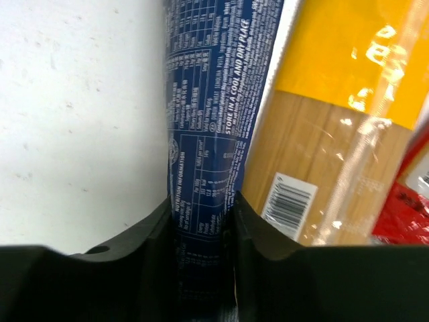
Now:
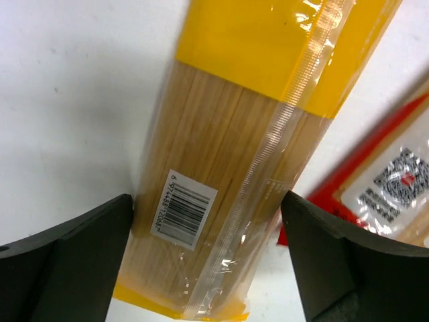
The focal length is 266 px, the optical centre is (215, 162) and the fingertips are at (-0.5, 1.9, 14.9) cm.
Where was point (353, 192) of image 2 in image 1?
[416, 176]
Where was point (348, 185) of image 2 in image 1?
[410, 171]
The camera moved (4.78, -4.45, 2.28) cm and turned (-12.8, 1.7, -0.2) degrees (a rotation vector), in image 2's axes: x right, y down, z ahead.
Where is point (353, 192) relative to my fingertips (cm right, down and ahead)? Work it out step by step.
Same point in image 1: (416, 176)
Lens distortion: small
Without the rotation = (416, 176) rotated by (12.8, -1.7, 0.2) degrees = (406, 117)
Parallax in y = 117 - 192 = -75 px
Pixels from centre = 117 - 162 = -45 px
Depth = (focal length * move down - pixels from centre * move ahead) / parallax = (266 * (-4.45) - (-45) * 2.28) / (-75) = (-1183.7 - (-102.6)) / (-75) = -1081.1 / (-75) = 14.4 cm
Right of the camera = (x - centre x) * depth / focal length = (353 - 215) * 14.4 / 266 = 7.5 cm
Down from the camera = (y - centre y) * depth / focal length = (192 - 162) * 14.4 / 266 = 1.6 cm
Offset = (right, down, depth) - fingertips = (7.5, 1.6, 14.4) - (-0.5, 1.9, 14.9) = (8.0, -0.3, -0.5) cm
Between the fingers? no
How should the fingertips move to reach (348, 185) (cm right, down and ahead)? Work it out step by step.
Same point in image 1: (410, 171)
Lens distortion: small
Without the rotation = (410, 171) rotated by (12.8, -1.7, 0.2) degrees = (401, 112)
Parallax in y = 112 - 185 = -73 px
Pixels from centre = 112 - 162 = -50 px
Depth = (focal length * move down - pixels from centre * move ahead) / parallax = (266 * (-4.45) - (-50) * 2.28) / (-73) = (-1183.7 - (-114)) / (-73) = -1069.7 / (-73) = 14.7 cm
Right of the camera = (x - centre x) * depth / focal length = (348 - 215) * 14.7 / 266 = 7.3 cm
Down from the camera = (y - centre y) * depth / focal length = (185 - 162) * 14.7 / 266 = 1.3 cm
Offset = (right, down, depth) - fingertips = (7.3, 1.3, 14.7) - (-0.5, 1.9, 14.9) = (7.8, -0.6, -0.2) cm
Between the fingers? no
